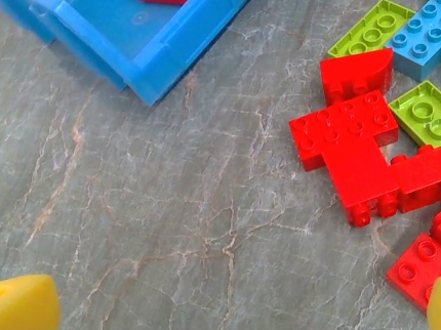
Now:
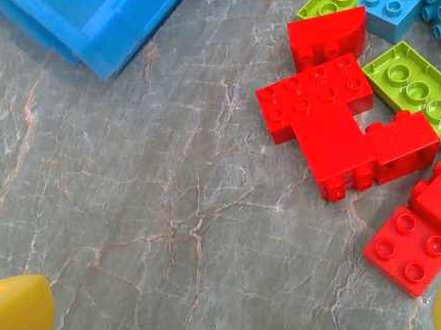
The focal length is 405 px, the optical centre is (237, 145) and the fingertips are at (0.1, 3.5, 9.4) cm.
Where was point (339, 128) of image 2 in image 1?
[365, 158]
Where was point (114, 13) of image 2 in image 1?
[162, 47]
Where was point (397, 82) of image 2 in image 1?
[421, 118]
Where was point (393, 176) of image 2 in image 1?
[416, 206]
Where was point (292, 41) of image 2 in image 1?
[324, 77]
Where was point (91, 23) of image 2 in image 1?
[142, 55]
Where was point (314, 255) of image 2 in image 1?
[339, 276]
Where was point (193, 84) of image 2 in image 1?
[229, 112]
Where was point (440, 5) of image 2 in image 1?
out of view
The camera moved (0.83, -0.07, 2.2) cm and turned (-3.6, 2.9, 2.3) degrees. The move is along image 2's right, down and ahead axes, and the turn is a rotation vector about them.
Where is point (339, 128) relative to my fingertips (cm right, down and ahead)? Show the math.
Match in image 1: (365, 158)
Lens distortion: small
With the camera's turn undone = (365, 158) rotated by (3.6, -2.9, -2.3) degrees = (343, 128)
Disparity in x = 343 - 339 = 4 px, too small to triangulate
Depth by eye ≈ 21.4 cm
Right of the camera = (x - centre x) · depth / focal length = (339 - 237) · 21.4 / 405 = 5.4 cm
Down from the camera = (y - centre y) · depth / focal length = (128 - 145) · 21.4 / 405 = -0.9 cm
From the fingertips = (right, down, depth) - fingertips = (5.4, -0.9, 21.4) - (0.1, 3.5, 9.4) = (5.3, -4.4, 12.0) cm
Between the fingers? no
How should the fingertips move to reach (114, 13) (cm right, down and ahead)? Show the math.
Match in image 1: (162, 47)
Lens distortion: small
With the camera's turn undone = (162, 47) rotated by (3.6, -2.9, -2.3) degrees = (135, 22)
Disparity in x = 135 - 114 = 21 px
Pixels from centre = 135 - 237 = -102 px
Depth = (focal length · move right - pixels from centre · move ahead) / disparity = (405 · 0.83 - (-102) · 2.2) / 21 = (336.15 - (-224.4)) / 21 = 560.55 / 21 = 26.7 cm
Right of the camera = (x - centre x) · depth / focal length = (114 - 237) · 26.7 / 405 = -8.1 cm
Down from the camera = (y - centre y) · depth / focal length = (13 - 145) · 26.7 / 405 = -8.7 cm
From the fingertips = (right, down, depth) - fingertips = (-8.1, -8.7, 26.7) - (0.1, 3.5, 9.4) = (-8.2, -12.2, 17.3) cm
Between the fingers? no
